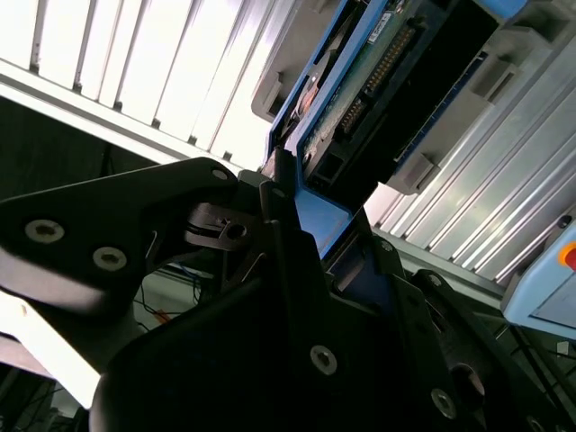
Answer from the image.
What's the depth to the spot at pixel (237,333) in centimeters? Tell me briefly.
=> I'd say 7 centimetres.
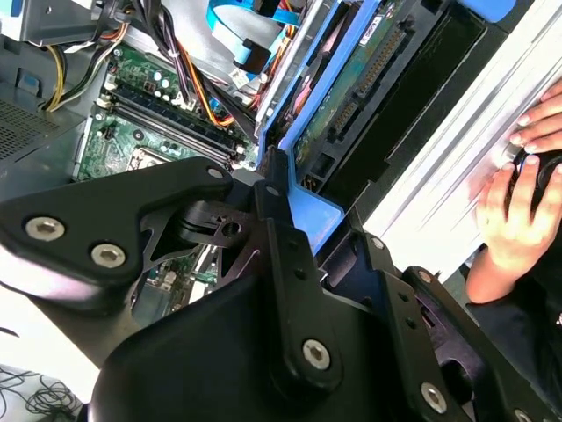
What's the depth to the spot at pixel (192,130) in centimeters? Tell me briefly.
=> I'd say 37 centimetres.
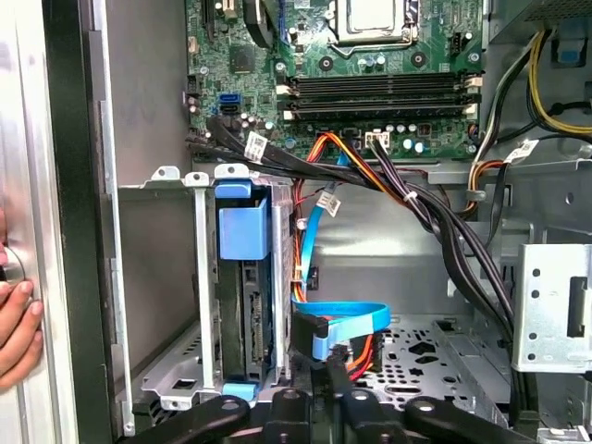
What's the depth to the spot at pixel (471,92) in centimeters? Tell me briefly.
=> I'd say 29 centimetres.
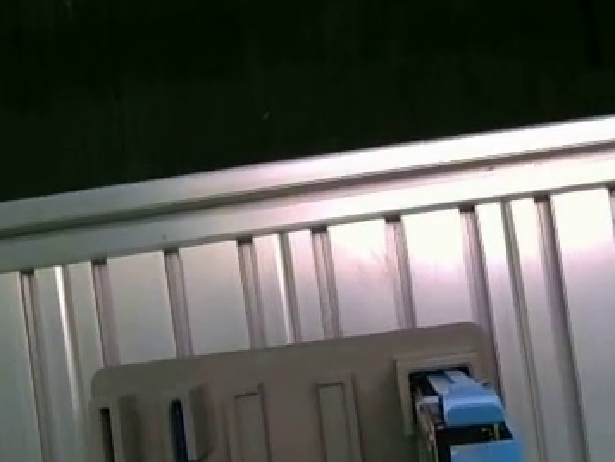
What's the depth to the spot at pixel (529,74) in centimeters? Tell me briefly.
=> I'd say 114 centimetres.
